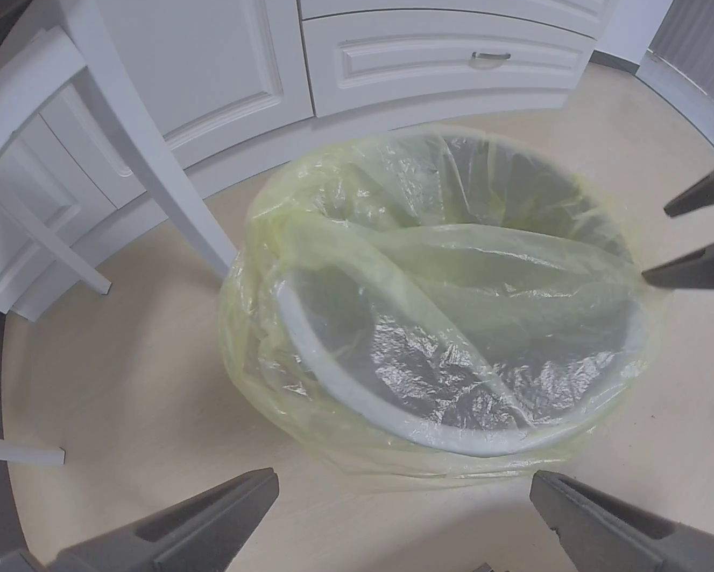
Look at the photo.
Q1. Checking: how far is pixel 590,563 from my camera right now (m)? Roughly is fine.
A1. approx. 0.03 m

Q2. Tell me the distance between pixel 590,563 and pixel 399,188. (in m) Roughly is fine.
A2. approx. 0.20 m

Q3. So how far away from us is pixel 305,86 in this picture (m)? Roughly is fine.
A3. approx. 0.45 m

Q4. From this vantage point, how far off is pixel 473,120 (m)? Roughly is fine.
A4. approx. 0.63 m

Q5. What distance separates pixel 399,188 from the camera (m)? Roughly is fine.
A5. approx. 0.18 m

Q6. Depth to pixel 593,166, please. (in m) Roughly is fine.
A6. approx. 0.56 m

